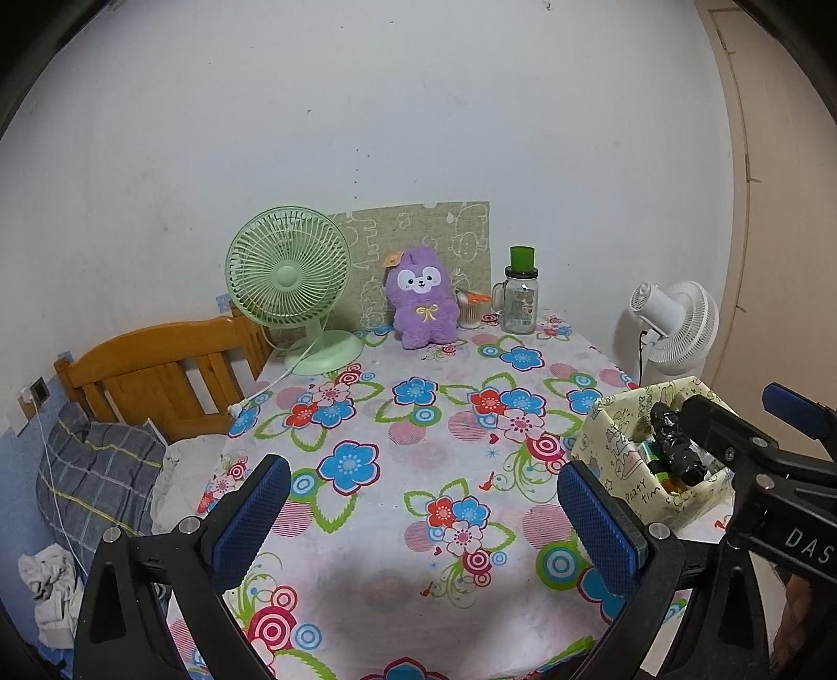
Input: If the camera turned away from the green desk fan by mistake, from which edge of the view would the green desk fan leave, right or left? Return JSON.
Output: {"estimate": "left"}
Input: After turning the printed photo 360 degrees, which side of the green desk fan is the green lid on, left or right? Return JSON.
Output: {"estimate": "right"}
